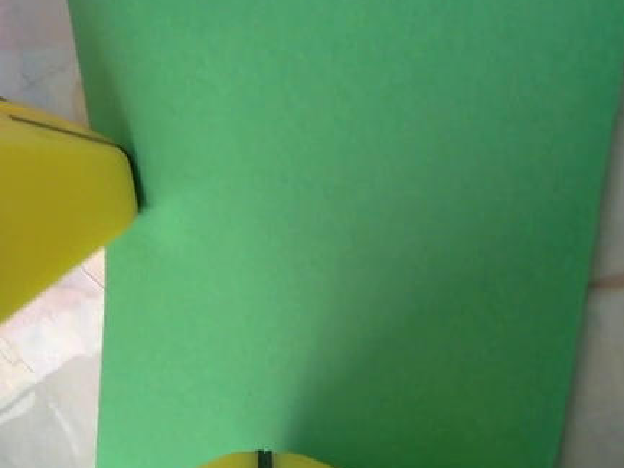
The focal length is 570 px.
The spot at x=473, y=383 is how far from the camera? Tell me briefly.
The spot at x=473, y=383 sits about 7.1 cm away.

If you stretched a string from the spot at x=59, y=133 straight to the spot at x=473, y=383, how long would it be? Tell me briefly.
It comes to 8.1 cm.

Compute the depth of the spot at x=59, y=133 in camera coordinates. Tell me briefly.
Roughly 10.0 cm.

closer one? the spot at x=128, y=61 / the spot at x=139, y=386
Tell me briefly.
It looks like the spot at x=128, y=61 is nearer.

Is the spot at x=463, y=465 at less than 3 cm from the camera? Reply YES or NO.
NO.

